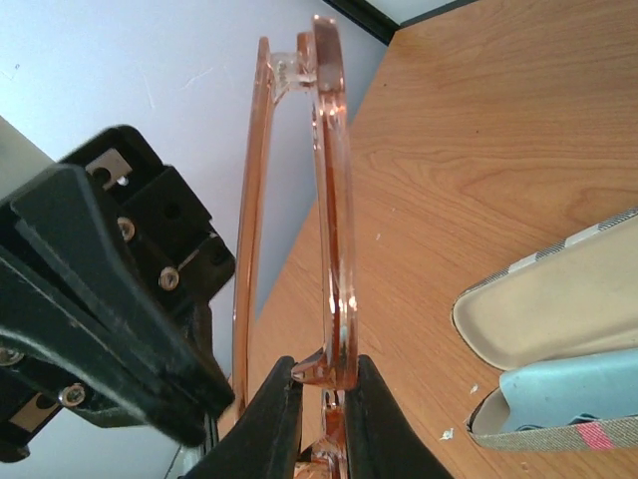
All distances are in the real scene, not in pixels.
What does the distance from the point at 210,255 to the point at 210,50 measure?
1.818 ft

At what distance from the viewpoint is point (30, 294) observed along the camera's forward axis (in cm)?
8.5

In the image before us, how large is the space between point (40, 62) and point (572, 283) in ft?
2.239

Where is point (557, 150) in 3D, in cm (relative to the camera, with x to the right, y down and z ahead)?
(17.2, -6.3, 27.8)

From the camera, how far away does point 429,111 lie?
44.2 cm

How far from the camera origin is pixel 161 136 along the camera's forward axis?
2.024 feet

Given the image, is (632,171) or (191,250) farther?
(632,171)

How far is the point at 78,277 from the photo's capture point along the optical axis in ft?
0.279

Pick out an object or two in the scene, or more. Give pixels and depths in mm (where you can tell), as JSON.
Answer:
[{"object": "light blue cloth", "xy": [573, 394], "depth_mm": 196}, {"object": "sunglasses", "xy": [334, 200]}, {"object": "brown striped case", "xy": [543, 309], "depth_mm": 226}]

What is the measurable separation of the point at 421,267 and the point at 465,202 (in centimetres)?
7.1

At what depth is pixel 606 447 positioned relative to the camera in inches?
6.10

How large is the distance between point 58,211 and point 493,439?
20.7cm

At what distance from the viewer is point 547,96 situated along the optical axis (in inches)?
11.93

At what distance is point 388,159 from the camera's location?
485 millimetres

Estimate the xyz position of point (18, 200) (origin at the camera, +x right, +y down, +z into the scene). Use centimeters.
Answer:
(-7.7, -1.0, 9.9)

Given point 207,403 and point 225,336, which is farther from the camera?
point 225,336

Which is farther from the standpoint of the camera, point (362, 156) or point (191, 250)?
point (362, 156)

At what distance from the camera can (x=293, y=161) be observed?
689 millimetres
